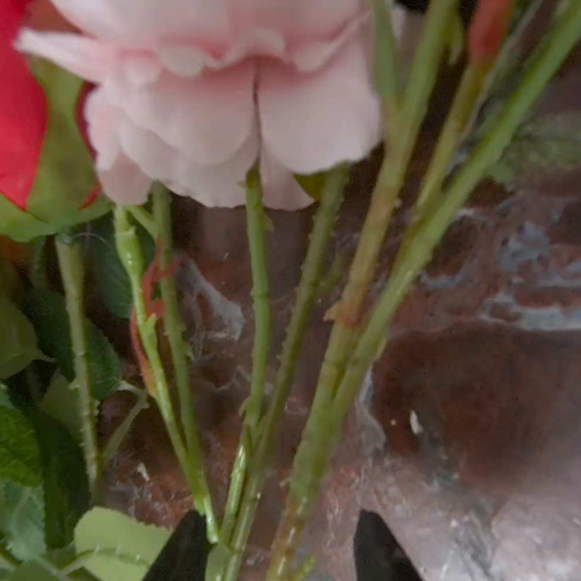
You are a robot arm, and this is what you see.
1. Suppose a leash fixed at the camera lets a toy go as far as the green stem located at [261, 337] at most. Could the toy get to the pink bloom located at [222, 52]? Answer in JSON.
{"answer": "yes"}
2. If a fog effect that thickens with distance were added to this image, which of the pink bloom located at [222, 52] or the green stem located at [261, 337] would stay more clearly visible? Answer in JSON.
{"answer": "the pink bloom"}
